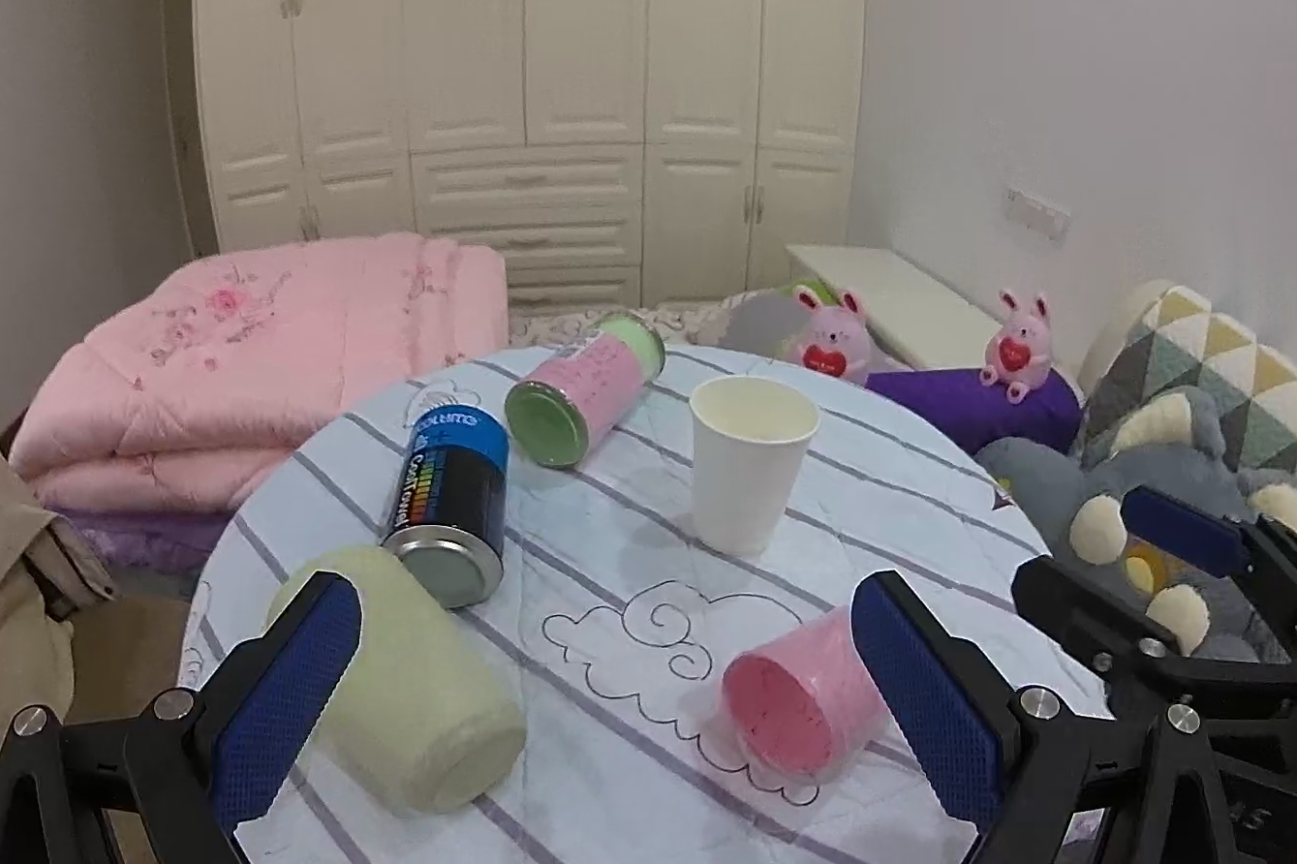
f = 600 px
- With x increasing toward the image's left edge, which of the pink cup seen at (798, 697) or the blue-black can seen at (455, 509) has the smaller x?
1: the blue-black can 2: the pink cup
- 2
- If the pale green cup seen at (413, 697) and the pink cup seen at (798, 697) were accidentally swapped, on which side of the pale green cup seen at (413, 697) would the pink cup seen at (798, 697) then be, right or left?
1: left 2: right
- 1
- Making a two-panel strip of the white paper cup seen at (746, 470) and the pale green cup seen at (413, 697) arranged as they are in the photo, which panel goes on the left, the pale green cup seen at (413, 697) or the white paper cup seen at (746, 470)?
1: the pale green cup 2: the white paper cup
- 1
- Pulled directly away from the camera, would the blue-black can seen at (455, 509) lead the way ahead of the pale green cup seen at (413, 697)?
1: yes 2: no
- 1
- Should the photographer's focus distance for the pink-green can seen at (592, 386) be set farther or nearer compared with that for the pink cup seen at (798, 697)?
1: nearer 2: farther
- 2
